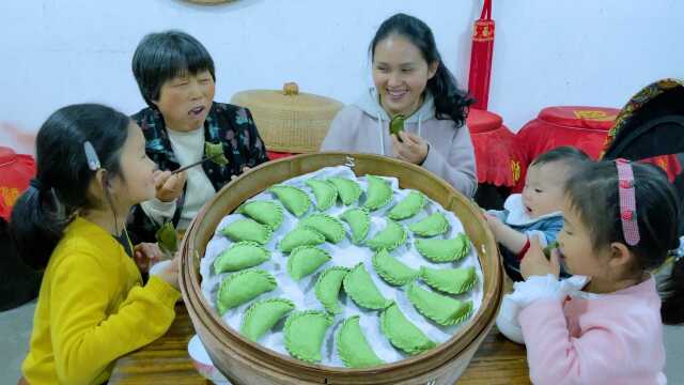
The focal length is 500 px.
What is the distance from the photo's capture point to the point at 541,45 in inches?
116

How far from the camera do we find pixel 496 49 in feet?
9.62

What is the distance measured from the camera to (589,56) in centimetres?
301

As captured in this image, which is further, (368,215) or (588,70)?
(588,70)

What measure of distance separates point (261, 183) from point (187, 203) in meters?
0.40

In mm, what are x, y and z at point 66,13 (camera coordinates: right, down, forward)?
(-1456, -947, 2643)

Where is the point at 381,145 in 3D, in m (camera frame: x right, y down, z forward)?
(0.13, -0.15, 1.61)

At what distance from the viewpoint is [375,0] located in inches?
108

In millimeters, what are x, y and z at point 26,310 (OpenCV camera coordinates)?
(-1426, 533, 2256)

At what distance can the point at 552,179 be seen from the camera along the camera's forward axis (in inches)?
50.5

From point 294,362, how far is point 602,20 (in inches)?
119

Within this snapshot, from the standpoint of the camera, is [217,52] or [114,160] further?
[217,52]

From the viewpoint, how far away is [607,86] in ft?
10.2

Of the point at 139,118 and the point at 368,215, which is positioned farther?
the point at 139,118

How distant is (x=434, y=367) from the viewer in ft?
2.31

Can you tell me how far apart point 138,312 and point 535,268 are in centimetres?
74

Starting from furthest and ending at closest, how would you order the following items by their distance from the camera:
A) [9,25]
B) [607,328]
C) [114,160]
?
[9,25], [114,160], [607,328]

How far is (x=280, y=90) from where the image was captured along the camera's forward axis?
2.75 meters

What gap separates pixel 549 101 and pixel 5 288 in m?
3.08

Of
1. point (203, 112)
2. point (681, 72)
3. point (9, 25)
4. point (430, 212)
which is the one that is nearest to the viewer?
point (430, 212)

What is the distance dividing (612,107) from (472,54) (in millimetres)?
1048

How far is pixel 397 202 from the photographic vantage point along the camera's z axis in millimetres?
1212

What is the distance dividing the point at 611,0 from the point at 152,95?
2701 mm
